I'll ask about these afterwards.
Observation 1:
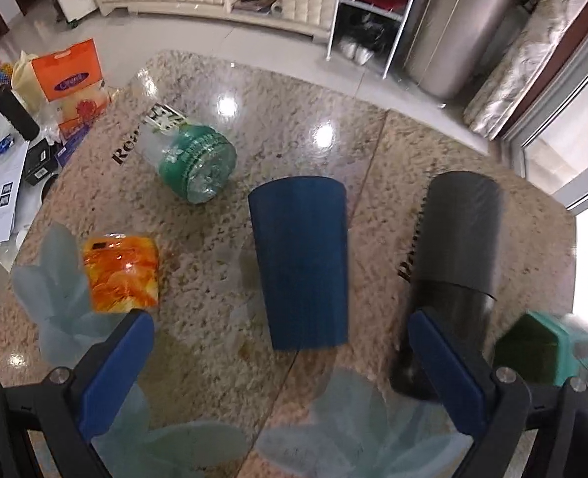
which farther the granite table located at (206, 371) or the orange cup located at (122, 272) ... granite table
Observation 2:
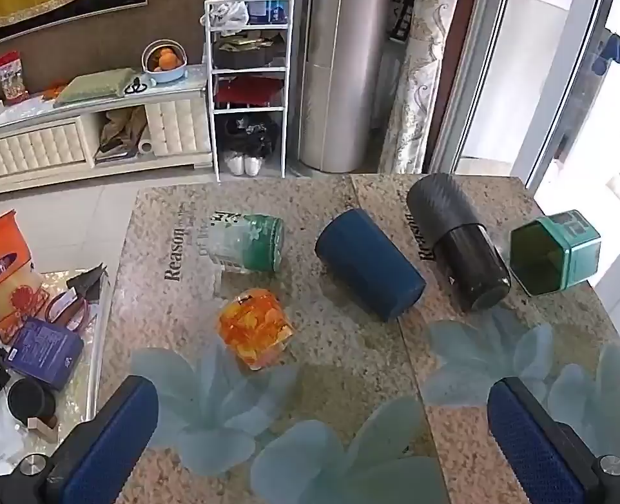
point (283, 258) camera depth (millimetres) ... 509
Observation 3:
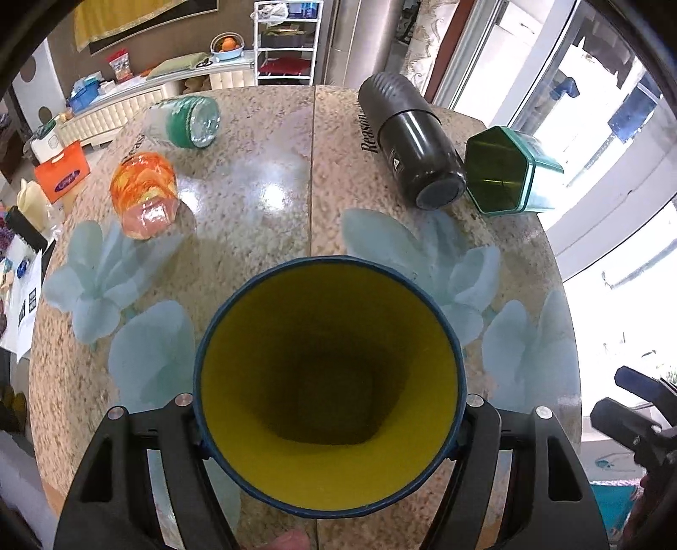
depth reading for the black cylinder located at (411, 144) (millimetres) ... 212
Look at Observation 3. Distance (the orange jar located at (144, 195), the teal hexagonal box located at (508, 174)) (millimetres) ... 346
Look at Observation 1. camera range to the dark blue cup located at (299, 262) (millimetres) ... 208
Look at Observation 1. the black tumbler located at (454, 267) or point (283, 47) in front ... black tumbler located at (454, 267)
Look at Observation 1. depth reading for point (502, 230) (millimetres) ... 212
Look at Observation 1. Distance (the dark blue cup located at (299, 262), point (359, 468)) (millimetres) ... 207
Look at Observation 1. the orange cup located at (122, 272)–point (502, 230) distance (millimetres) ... 308
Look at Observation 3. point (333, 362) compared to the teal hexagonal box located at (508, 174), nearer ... point (333, 362)
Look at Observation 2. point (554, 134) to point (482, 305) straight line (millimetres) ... 1013
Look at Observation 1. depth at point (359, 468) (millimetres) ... 218
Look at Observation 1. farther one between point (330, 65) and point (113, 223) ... point (330, 65)
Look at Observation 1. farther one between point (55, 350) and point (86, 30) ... point (86, 30)
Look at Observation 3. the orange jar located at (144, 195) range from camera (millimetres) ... 160
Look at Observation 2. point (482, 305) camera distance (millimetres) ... 444
